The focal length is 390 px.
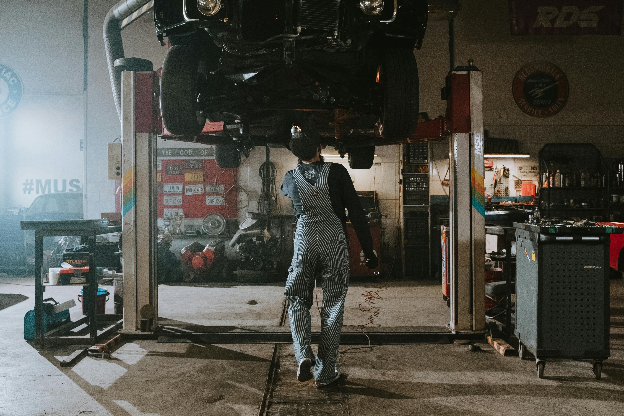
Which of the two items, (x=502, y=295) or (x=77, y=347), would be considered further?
(x=502, y=295)

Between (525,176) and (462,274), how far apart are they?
4741mm

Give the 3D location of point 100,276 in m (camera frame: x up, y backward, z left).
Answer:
(-1.01, -5.78, 3.15)

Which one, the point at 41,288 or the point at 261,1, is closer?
the point at 261,1

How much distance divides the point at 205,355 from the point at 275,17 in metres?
2.22

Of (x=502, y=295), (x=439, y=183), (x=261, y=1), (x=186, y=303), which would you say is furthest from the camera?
(x=439, y=183)

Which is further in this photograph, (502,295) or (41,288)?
(502,295)

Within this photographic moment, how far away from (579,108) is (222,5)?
7.36m

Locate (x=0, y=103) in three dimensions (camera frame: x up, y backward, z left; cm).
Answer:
(209, -771, 618)

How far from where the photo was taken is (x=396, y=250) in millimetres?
6613

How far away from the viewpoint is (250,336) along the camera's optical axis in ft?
9.88

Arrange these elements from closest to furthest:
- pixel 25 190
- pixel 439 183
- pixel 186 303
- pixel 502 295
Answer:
pixel 502 295 < pixel 186 303 < pixel 439 183 < pixel 25 190

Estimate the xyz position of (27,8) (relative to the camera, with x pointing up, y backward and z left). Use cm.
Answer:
(380, -737, 540)

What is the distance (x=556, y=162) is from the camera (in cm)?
692

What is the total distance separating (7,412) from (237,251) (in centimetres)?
404

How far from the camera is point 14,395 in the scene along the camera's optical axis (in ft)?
7.02

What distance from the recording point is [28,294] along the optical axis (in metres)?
5.01

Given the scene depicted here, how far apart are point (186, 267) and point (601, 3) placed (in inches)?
315

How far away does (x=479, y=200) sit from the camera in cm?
313

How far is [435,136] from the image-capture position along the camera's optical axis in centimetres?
322

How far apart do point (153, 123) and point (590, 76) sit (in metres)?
7.72

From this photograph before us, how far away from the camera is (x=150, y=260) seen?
3.18 m

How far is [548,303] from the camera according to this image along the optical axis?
7.66ft
